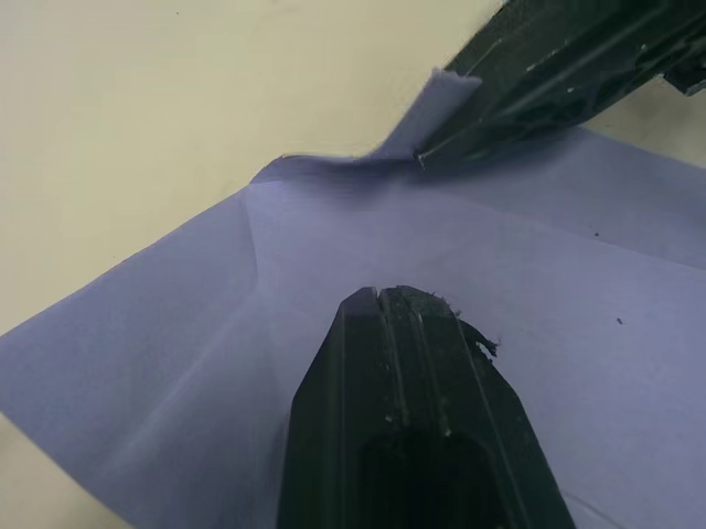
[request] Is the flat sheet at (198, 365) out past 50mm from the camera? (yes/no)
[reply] Yes
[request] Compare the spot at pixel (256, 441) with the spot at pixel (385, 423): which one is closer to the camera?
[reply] The spot at pixel (385, 423)
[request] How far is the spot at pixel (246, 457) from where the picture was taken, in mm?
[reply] 77mm
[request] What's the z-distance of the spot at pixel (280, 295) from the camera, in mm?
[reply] 103mm
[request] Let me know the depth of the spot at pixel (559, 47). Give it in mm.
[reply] 83mm
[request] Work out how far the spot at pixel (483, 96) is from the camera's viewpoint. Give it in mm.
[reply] 92mm
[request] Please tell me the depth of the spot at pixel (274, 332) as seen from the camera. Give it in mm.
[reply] 96mm
